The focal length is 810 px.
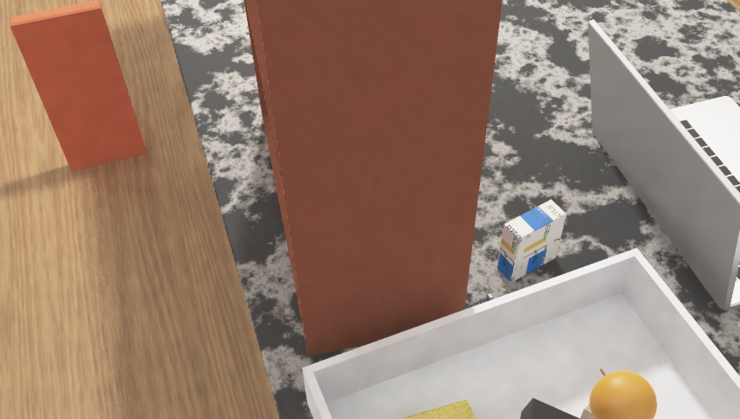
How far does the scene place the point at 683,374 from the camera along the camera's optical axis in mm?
888

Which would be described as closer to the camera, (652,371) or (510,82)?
(652,371)

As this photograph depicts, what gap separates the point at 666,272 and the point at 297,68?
58.7cm

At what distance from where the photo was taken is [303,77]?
2.045 ft

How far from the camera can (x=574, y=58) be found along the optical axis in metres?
1.261

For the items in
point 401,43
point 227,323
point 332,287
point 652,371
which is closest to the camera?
point 401,43

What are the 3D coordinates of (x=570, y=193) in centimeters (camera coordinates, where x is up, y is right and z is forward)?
(2.1, 26.5, 107.6)

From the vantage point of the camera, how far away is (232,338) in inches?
68.76

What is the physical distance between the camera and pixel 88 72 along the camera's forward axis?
1.887 m

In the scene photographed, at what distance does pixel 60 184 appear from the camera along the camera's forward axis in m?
2.056

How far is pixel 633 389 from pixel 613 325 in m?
0.170

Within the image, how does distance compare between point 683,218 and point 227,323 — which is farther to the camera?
point 227,323

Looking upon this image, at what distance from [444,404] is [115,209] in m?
1.344

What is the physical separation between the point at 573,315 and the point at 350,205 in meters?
0.349

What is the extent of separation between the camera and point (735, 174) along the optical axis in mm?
1077

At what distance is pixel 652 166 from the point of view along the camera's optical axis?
3.209ft

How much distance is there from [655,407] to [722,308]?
22.3 centimetres

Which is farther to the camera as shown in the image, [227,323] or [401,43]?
[227,323]

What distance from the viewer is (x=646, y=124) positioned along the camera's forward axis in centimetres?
94.3

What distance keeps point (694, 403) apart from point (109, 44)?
1481mm

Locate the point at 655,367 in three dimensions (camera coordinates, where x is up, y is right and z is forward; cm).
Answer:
(-17.4, 31.6, 89.9)

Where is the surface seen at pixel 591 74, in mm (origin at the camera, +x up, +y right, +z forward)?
(175, 288, 1058)

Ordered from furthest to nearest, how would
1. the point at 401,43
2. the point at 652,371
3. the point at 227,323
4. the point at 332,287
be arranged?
the point at 227,323
the point at 652,371
the point at 332,287
the point at 401,43
